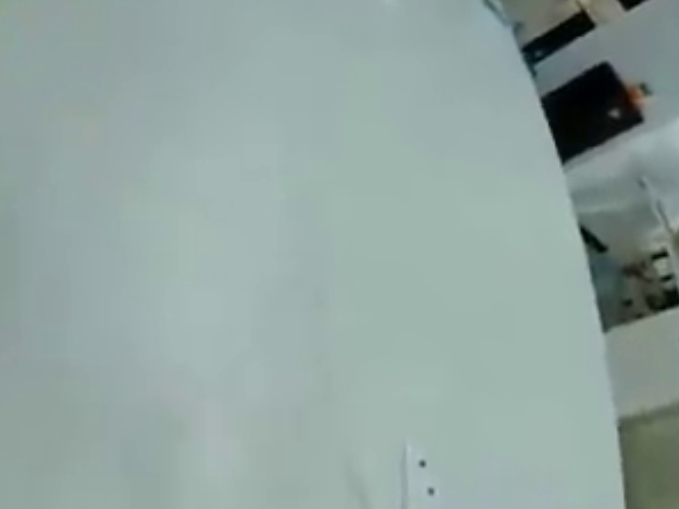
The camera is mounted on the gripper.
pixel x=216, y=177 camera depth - 18.7 in
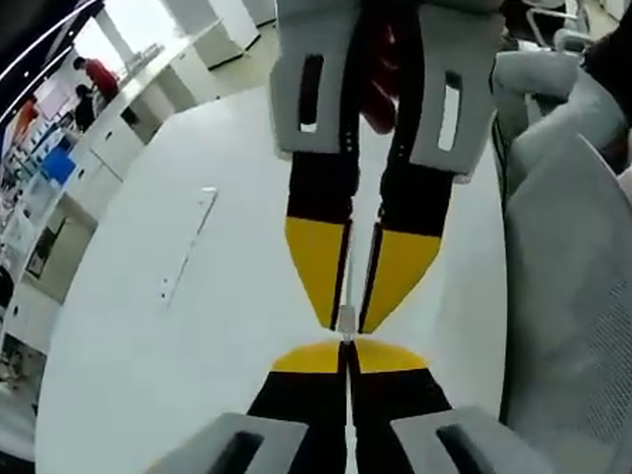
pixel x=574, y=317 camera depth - 8.4 in
